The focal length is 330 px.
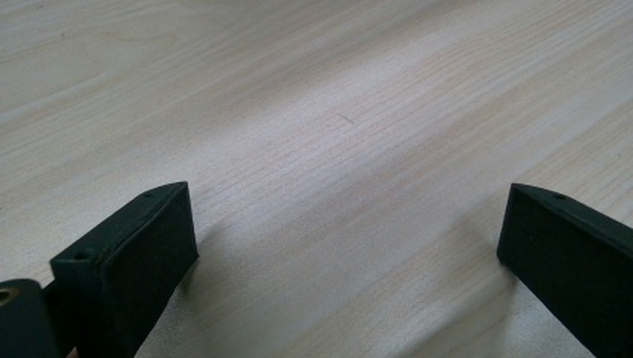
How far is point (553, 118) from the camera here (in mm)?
156

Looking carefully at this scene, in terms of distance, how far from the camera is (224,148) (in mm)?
147

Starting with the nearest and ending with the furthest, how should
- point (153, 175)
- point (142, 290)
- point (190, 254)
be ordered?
point (142, 290) → point (190, 254) → point (153, 175)

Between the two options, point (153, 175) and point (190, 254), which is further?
point (153, 175)

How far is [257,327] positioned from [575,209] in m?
0.099

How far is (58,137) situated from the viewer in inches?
5.91

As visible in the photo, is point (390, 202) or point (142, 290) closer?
point (142, 290)

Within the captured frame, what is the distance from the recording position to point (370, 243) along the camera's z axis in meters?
0.126

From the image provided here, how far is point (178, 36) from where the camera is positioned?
0.604ft

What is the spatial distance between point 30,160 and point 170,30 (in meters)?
0.099

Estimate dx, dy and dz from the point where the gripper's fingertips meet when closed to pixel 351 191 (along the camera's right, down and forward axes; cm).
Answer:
(0.5, -0.2, 2.3)

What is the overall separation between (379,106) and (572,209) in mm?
98

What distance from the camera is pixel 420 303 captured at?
115 mm

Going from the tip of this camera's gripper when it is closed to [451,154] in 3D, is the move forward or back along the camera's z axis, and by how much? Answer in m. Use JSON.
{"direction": "forward", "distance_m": 0.032}

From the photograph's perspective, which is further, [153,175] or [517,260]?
[153,175]

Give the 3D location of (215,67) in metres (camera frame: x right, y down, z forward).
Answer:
(-0.054, -0.060, 0.172)

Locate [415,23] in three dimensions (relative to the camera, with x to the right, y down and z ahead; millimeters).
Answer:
(58, -92, 190)

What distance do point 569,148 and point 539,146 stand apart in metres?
0.014

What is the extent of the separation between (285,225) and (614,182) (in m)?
0.142

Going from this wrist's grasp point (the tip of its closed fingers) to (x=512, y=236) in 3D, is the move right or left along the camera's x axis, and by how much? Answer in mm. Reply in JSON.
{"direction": "right", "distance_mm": 47}

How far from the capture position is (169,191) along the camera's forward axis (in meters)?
0.087

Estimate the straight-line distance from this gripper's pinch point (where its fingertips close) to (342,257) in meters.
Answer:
0.024

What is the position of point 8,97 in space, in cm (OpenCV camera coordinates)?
(-15.5, -4.1, 16.2)

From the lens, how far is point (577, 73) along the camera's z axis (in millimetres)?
171

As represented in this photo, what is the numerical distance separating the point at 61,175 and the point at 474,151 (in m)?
0.183

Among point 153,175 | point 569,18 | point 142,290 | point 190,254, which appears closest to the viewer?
point 142,290

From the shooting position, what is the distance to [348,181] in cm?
13.9
